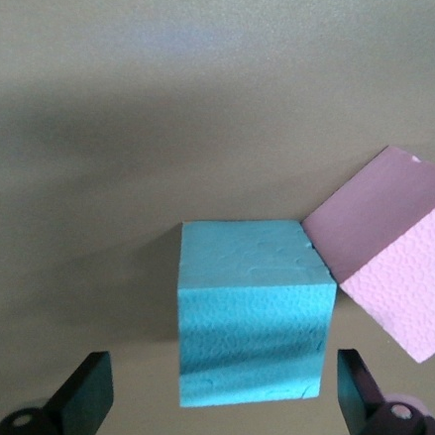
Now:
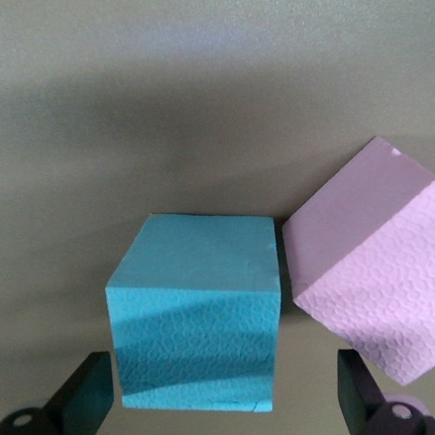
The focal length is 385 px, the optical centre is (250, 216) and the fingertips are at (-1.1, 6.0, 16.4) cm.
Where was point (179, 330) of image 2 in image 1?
[243, 326]
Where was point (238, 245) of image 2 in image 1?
[279, 245]
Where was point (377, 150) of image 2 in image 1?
[393, 157]
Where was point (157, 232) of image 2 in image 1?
[199, 238]
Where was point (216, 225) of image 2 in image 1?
[251, 229]
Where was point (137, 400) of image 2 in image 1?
[194, 398]
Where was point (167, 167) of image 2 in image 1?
[198, 175]
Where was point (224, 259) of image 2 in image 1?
[272, 258]
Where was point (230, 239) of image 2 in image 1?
[269, 240]
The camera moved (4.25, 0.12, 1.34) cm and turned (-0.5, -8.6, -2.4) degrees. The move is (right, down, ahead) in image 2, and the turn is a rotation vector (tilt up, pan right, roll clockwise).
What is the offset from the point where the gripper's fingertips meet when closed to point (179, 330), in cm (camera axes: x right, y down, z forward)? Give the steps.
Same point in image 1: (243, 326)
Lens distortion: small
Without the rotation = (243, 326) rotated by (0.5, 8.6, 2.4) degrees = (296, 324)
Parallax in x = 296 - 179 = 117 px
Pixels from centre = 296 - 250 = 46 px
Depth = (focal length * move right - pixels from centre * move ahead) / parallax = (385 * 4.25 - 46 * 1.34) / 117 = (1636.25 - 61.64) / 117 = 1574.61 / 117 = 13.5 cm
Right of the camera = (x - centre x) * depth / focal length = (179 - 250) * 13.5 / 385 = -2.5 cm
Down from the camera = (y - centre y) * depth / focal length = (330 - 216) * 13.5 / 385 = 4.0 cm
From the fingertips = (right, down, depth) - fingertips = (-2.5, 4.0, 13.5) - (-1.1, 6.0, 16.4) = (-1.4, -2.0, -2.9) cm
Between the fingers? no
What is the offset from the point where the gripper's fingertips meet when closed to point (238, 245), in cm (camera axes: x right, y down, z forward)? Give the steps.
Same point in image 1: (279, 245)
Lens distortion: small
Without the rotation = (279, 245) rotated by (0.5, 8.6, 2.4) degrees = (337, 245)
Parallax in x = 337 - 238 = 99 px
Pixels from centre = 337 - 250 = 87 px
Depth = (focal length * move right - pixels from centre * move ahead) / parallax = (385 * 4.25 - 87 * 1.34) / 99 = (1636.25 - 116.58) / 99 = 1519.67 / 99 = 15.4 cm
Right of the camera = (x - centre x) * depth / focal length = (238 - 250) * 15.4 / 385 = -0.5 cm
Down from the camera = (y - centre y) * depth / focal length = (245 - 216) * 15.4 / 385 = 1.2 cm
From the fingertips = (right, down, depth) - fingertips = (-0.5, 1.2, 15.4) - (-1.1, 6.0, 16.4) = (0.6, -4.8, -1.0) cm
Between the fingers? no
